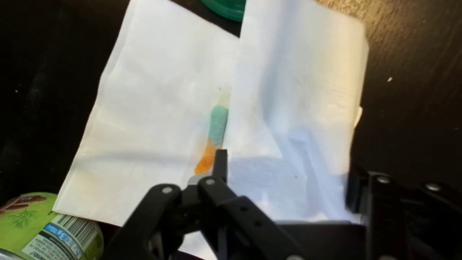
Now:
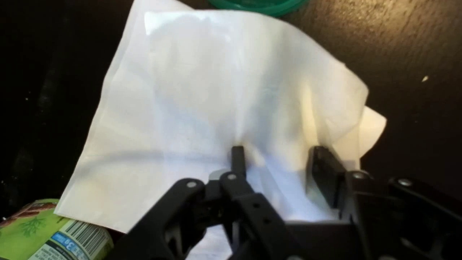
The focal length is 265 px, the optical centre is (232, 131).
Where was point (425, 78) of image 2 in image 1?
[390, 78]
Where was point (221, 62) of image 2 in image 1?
[214, 60]
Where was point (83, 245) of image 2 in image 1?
[75, 235]
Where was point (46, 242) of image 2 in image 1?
[39, 232]
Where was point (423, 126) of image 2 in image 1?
[388, 120]
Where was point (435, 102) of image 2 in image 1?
[398, 100]
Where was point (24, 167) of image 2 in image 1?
[11, 160]
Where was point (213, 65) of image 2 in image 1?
[206, 63]
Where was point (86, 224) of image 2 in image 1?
[77, 217]
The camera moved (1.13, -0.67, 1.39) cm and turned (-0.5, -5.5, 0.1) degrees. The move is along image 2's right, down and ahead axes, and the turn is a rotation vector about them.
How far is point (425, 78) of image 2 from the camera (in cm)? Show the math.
In image 1: (390, 78)
Lens distortion: small
Corrected for the turn = (390, 78) rotated by (0.5, 5.5, -0.1) degrees = (427, 72)
Disparity in y = 72 - 78 = -6 px, too small to triangulate
Estimated depth: about 15.8 cm
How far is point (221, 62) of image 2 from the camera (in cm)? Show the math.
In image 1: (214, 60)
Lens distortion: small
Corrected for the turn = (214, 60) rotated by (0.5, 5.5, -0.1) degrees = (239, 58)
Disparity in x = 239 - 221 = 18 px
Pixels from centre = 239 - 232 = 7 px
Depth = (focal length * move right - pixels from centre * move ahead) / disparity = (265 * 1.13 - 7 * 1.39) / 18 = (299.45 - 9.73) / 18 = 289.72 / 18 = 16.1 cm
